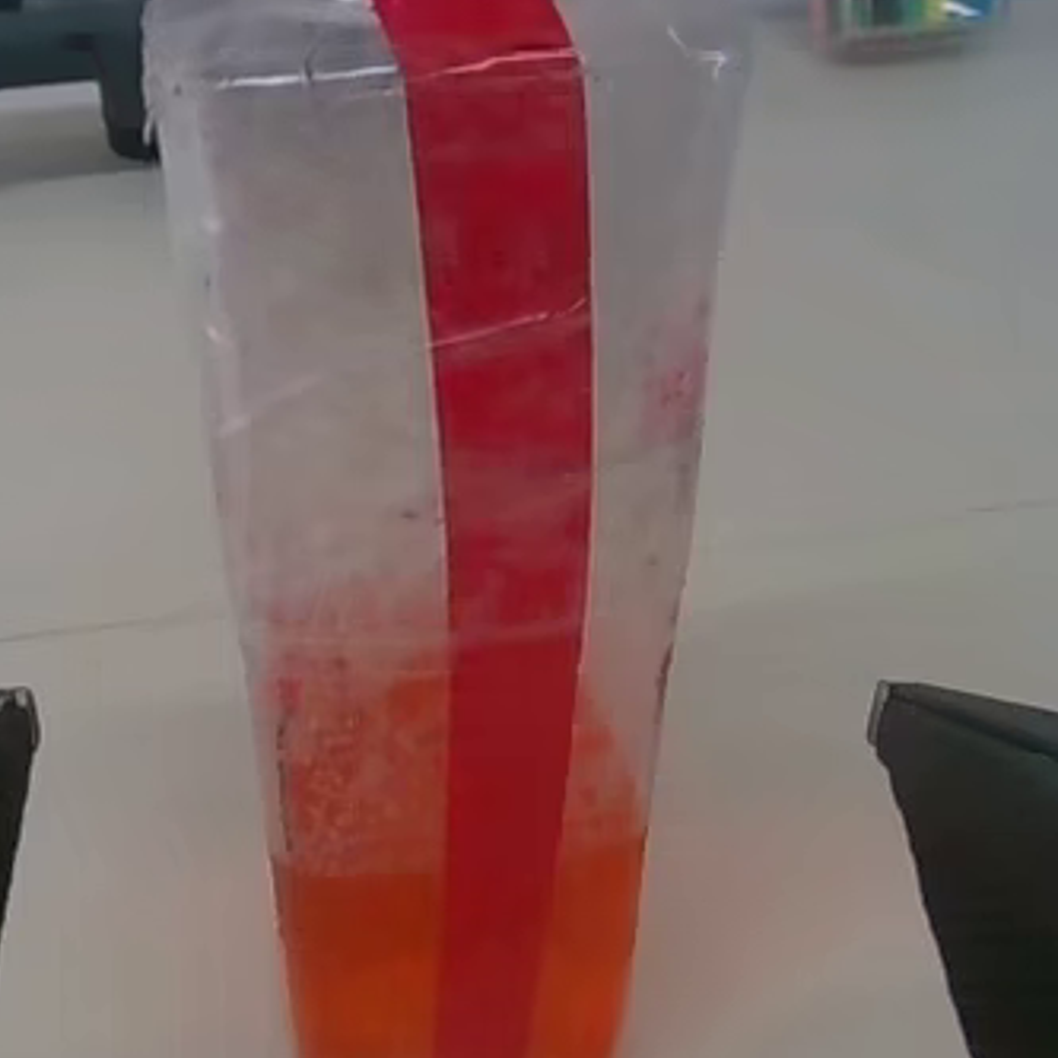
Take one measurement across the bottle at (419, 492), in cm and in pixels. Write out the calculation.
True size ≈ 4.1 cm
Opposite edges: (217, 492), (694, 492)
Size in pixels = 694 - 217 = 477 px
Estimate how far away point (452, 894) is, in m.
0.130
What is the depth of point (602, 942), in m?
0.138
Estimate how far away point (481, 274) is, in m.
0.096
